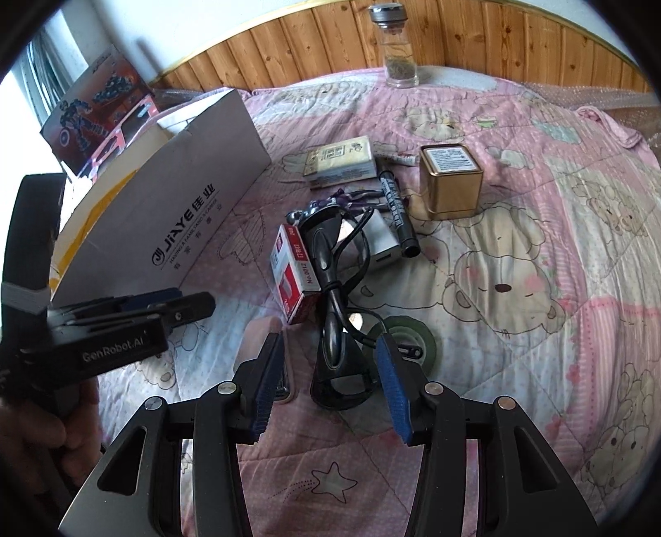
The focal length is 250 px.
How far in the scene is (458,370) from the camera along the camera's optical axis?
141 millimetres

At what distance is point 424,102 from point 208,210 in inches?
14.92

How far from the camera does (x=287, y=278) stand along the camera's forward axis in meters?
0.180

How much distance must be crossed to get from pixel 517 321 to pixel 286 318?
17.5cm

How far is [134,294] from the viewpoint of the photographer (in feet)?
0.640

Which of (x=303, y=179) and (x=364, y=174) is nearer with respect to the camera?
(x=364, y=174)

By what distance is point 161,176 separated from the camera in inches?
7.54

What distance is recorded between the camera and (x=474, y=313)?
15.7cm

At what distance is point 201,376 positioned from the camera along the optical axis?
18.4 centimetres

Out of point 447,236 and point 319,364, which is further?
point 447,236

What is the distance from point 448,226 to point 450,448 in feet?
0.617

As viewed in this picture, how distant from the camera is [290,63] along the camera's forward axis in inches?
19.34

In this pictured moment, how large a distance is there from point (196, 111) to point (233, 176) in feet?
0.459

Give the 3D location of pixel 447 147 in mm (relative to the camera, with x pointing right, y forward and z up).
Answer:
(107, 187, 112)

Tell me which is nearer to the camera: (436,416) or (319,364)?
(436,416)

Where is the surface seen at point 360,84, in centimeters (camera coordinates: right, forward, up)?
(7.3, 43.9, 41.2)

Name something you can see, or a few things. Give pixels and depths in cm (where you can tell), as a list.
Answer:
- open white cardboard box [174,207]: 21.6 cm
- grey lid [389,14]

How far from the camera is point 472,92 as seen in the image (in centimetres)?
33.7
